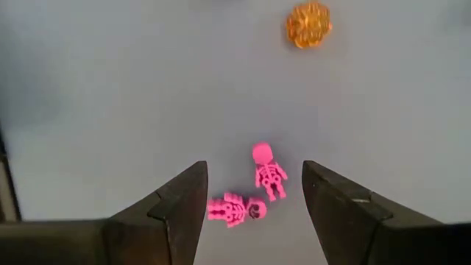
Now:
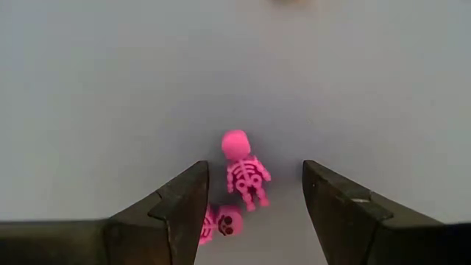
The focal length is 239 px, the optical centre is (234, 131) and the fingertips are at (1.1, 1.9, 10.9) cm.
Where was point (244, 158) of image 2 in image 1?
[268, 163]
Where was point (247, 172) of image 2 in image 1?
[270, 173]
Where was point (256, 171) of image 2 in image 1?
[277, 172]
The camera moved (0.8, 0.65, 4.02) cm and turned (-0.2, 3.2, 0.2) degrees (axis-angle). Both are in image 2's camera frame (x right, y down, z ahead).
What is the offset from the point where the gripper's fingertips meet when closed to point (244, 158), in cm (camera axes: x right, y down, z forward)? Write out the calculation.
Match in image 1: (268, 163)
Lens distortion: small, but there's too little parallax to triangulate reliably
Estimated depth ≈ 9.7 cm
Right of the camera = (x - centre x) · depth / focal length = (244 - 234) · 9.7 / 239 = 0.4 cm
Down from the camera = (y - centre y) · depth / focal length = (158 - 131) · 9.7 / 239 = 1.1 cm
From the fingertips = (right, down, depth) - fingertips = (0.4, 1.1, 9.7) - (1.1, 1.9, 10.9) = (-0.7, -0.8, -1.2) cm
Between the fingers? maybe
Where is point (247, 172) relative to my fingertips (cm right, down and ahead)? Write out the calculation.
Match in image 1: (270, 173)
Lens distortion: small, but there's too little parallax to triangulate reliably
Estimated depth ≈ 9.7 cm
Right of the camera = (x - centre x) · depth / focal length = (247 - 234) · 9.7 / 239 = 0.5 cm
Down from the camera = (y - centre y) · depth / focal length = (172 - 131) · 9.7 / 239 = 1.7 cm
From the fingertips = (right, down, depth) - fingertips = (0.5, 1.7, 9.7) - (1.1, 1.9, 10.9) = (-0.6, -0.2, -1.2) cm
Between the fingers? yes
